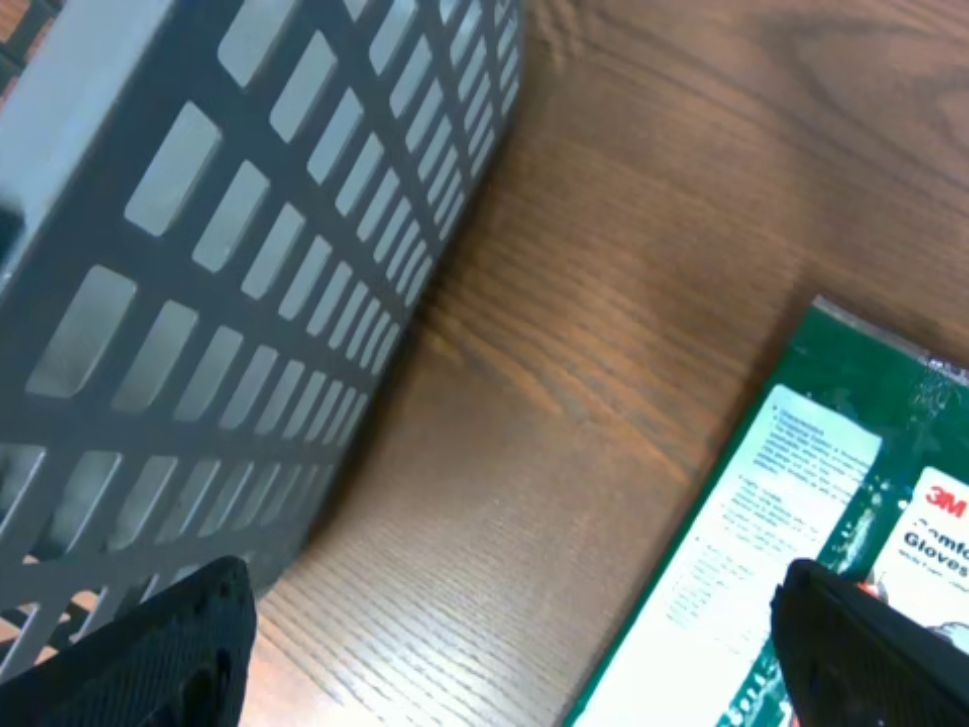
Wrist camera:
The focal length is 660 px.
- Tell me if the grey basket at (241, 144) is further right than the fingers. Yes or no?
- No
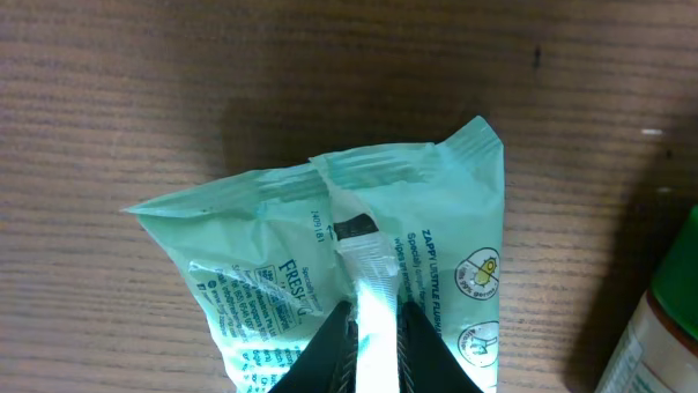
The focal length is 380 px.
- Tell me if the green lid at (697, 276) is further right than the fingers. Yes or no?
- Yes
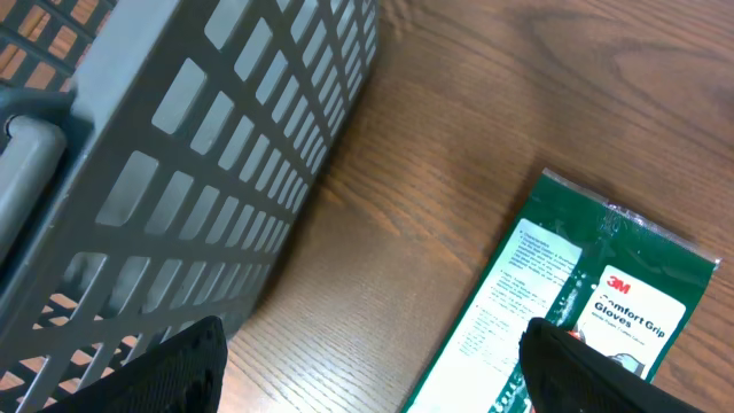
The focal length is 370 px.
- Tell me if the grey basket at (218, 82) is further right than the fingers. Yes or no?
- No
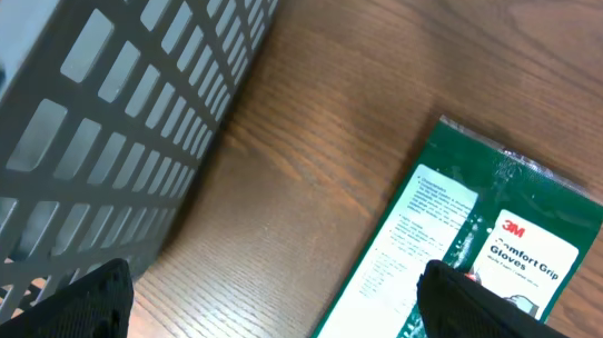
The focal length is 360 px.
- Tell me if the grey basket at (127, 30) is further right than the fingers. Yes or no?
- No
